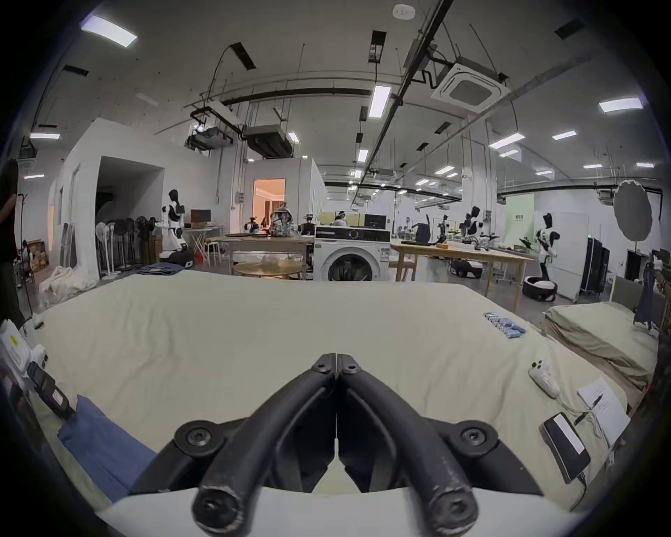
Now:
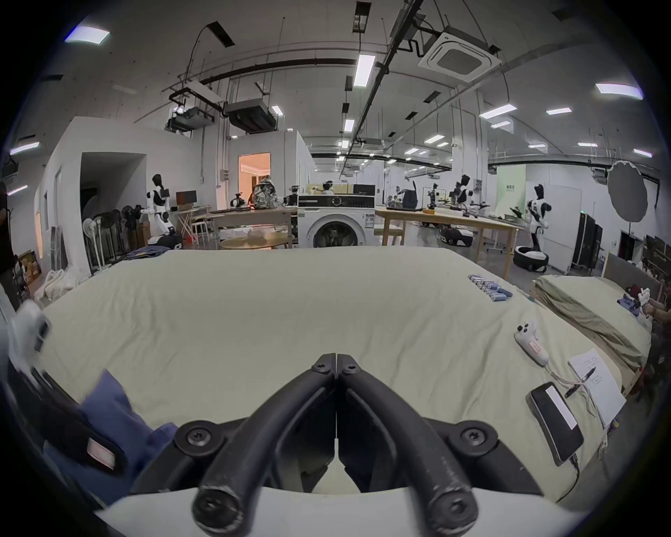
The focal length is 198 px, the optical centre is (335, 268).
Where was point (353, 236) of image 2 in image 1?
[367, 269]
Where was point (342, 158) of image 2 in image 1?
[354, 188]
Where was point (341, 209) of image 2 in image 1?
[357, 242]
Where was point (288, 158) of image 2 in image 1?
[302, 186]
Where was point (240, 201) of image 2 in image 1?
[254, 225]
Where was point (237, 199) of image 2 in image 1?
[251, 223]
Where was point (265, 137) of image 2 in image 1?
[281, 163]
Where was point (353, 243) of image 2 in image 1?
[367, 275]
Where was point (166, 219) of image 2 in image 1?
[179, 235]
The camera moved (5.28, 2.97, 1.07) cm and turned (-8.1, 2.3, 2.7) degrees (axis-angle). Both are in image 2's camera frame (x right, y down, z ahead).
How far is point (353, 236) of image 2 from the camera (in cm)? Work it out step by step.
Match in image 1: (367, 269)
Lens distortion: small
Without the rotation = (367, 269) rotated by (8.1, -2.3, -2.7) degrees = (359, 240)
Parallax in x = 359 - 353 = 6 px, too small to triangulate
Depth ~ 157.0 cm
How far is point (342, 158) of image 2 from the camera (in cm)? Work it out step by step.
Match in image 1: (354, 188)
Lens distortion: too large to triangulate
Depth ~ 767.1 cm
